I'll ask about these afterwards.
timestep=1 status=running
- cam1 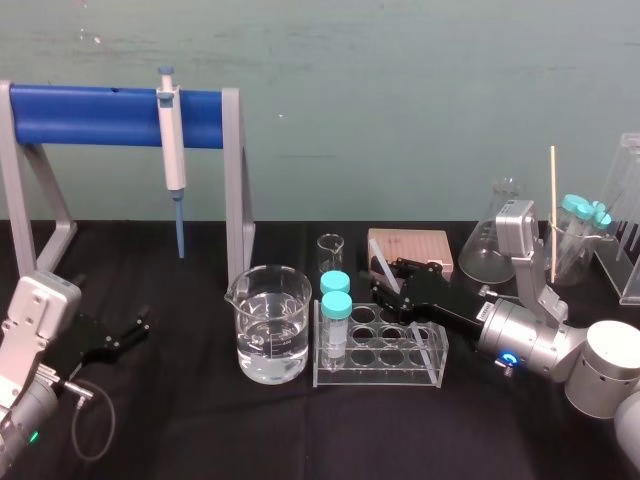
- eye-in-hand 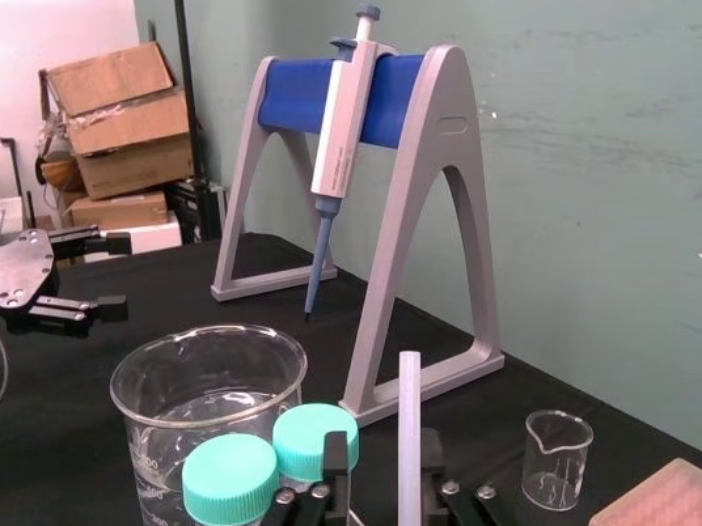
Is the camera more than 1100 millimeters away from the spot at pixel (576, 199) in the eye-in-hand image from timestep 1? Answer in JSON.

{"result": false}

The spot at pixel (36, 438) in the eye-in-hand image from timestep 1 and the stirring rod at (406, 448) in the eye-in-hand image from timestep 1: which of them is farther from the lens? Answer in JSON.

{"result": "spot at pixel (36, 438) in the eye-in-hand image from timestep 1"}

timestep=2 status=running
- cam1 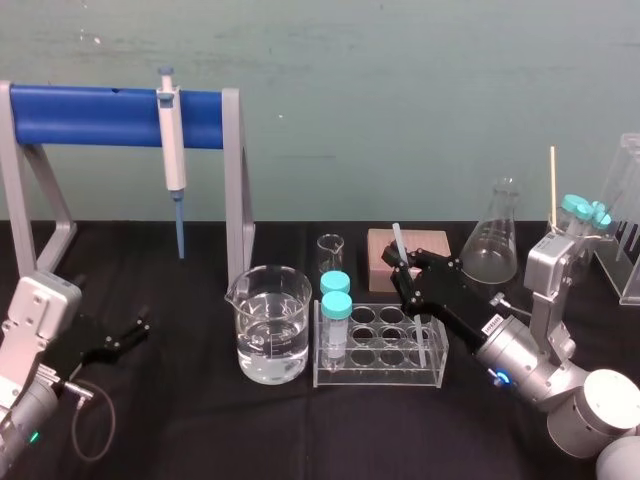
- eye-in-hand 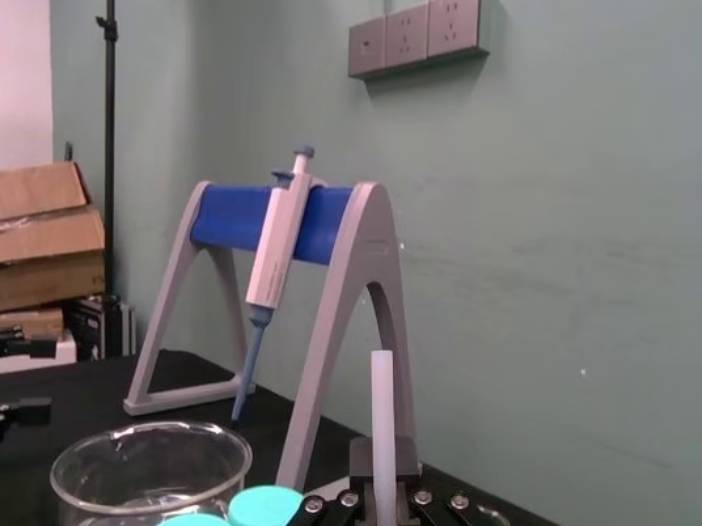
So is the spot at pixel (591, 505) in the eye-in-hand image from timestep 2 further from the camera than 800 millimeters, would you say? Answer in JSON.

{"result": false}

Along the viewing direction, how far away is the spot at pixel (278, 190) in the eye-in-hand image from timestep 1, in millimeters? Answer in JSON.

{"result_mm": 1518}

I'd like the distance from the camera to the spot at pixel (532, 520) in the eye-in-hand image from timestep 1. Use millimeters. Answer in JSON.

{"result_mm": 312}

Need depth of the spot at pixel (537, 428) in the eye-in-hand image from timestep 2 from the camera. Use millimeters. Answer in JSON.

{"result_mm": 706}

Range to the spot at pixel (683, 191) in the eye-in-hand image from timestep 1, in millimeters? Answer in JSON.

{"result_mm": 577}

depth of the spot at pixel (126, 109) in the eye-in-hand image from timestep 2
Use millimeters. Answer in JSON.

{"result_mm": 1740}

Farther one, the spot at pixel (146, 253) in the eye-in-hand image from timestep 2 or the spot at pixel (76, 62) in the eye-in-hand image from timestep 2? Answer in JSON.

{"result": "spot at pixel (76, 62) in the eye-in-hand image from timestep 2"}

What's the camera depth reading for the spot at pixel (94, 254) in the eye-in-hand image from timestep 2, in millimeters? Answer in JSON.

{"result_mm": 1812}

